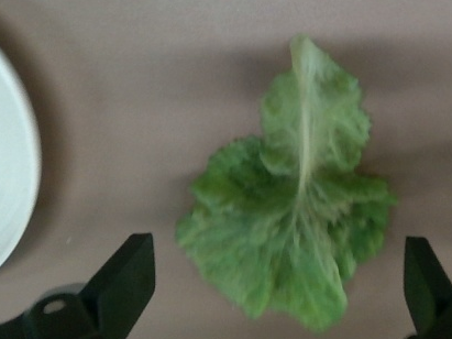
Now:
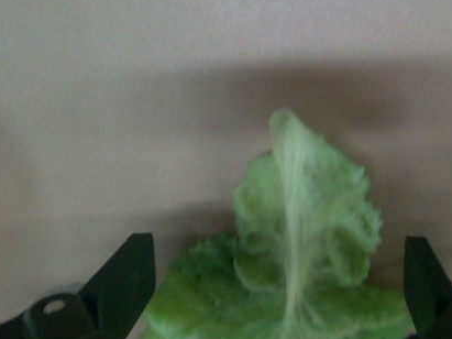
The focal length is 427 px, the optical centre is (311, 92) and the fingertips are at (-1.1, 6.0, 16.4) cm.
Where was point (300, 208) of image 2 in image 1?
[311, 107]
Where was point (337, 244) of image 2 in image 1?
[337, 138]
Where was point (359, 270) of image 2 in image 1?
[352, 158]
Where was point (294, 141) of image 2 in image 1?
[308, 56]
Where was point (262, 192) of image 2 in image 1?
[281, 99]
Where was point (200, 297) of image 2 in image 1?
[233, 180]
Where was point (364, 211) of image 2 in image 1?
[358, 116]
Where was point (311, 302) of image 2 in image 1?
[317, 182]
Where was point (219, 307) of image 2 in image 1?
[247, 189]
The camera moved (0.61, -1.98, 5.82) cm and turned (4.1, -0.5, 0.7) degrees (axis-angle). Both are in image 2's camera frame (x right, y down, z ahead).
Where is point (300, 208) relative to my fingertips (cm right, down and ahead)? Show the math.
In image 1: (311, 107)
Lens distortion: small
With the camera's turn undone = (311, 107) rotated by (-4.1, 0.5, -0.7) degrees = (315, 138)
Disparity in y = 138 - 208 = -70 px
Pixels from centre = 138 - 92 = 46 px
Depth = (focal length × move down - pixels from centre × move ahead) / disparity = (427 × (-1.98) - 46 × 5.82) / (-70) = (-845.46 - 267.72) / (-70) = -1113.18 / (-70) = 15.9 cm
Right of the camera = (x - centre x) × depth / focal length = (300 - 311) × 15.9 / 427 = -0.4 cm
Down from the camera = (y - centre y) × depth / focal length = (208 - 92) × 15.9 / 427 = 4.3 cm
From the fingertips = (right, down, depth) - fingertips = (-0.4, 4.3, 15.9) - (-1.1, 6.0, 16.4) = (0.7, -1.7, -0.5) cm
If I closed now, would that point be between the fingertips? maybe
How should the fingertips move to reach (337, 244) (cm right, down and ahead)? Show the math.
In image 1: (337, 138)
Lens distortion: small
With the camera's turn undone = (337, 138) rotated by (-4.1, 0.5, -0.7) degrees = (342, 169)
Disparity in y = 169 - 244 = -75 px
Pixels from centre = 169 - 92 = 77 px
Depth = (focal length × move down - pixels from centre × move ahead) / disparity = (427 × (-1.98) - 77 × 5.82) / (-75) = (-845.46 - 448.14) / (-75) = -1293.6 / (-75) = 17.2 cm
Right of the camera = (x - centre x) × depth / focal length = (337 - 311) × 17.2 / 427 = 1.0 cm
Down from the camera = (y - centre y) × depth / focal length = (244 - 92) × 17.2 / 427 = 6.1 cm
From the fingertips = (right, down, depth) - fingertips = (1.0, 6.1, 17.2) - (-1.1, 6.0, 16.4) = (2.1, 0.1, 0.8) cm
If I closed now, would that point be between the fingertips? maybe
